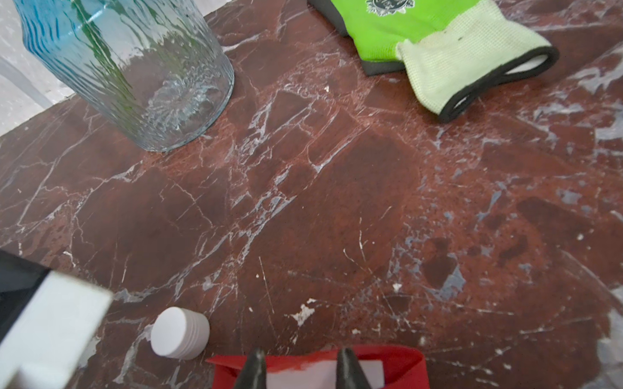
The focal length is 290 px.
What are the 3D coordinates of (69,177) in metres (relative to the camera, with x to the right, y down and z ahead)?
(-0.264, -0.017, 0.305)

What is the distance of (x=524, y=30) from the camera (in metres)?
0.19

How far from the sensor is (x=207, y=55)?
251 mm

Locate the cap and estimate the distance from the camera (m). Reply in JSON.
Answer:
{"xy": [180, 333], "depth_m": 0.153}

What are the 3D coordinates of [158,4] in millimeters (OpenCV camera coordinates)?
(-114, -131, 210)

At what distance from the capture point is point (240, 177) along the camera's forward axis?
0.737 ft

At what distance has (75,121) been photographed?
0.37 meters

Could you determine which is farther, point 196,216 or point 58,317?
point 196,216

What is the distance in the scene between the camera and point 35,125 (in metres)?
0.40

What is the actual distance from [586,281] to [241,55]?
1.042ft

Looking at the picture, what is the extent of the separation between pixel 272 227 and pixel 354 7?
0.19 m

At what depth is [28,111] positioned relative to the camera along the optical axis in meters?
0.45

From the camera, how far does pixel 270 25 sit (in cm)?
32.1

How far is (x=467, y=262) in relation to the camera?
148mm

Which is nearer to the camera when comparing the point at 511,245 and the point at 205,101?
the point at 511,245

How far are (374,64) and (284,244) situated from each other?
0.14m

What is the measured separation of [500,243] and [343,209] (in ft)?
0.27

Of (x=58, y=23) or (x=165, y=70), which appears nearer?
(x=58, y=23)
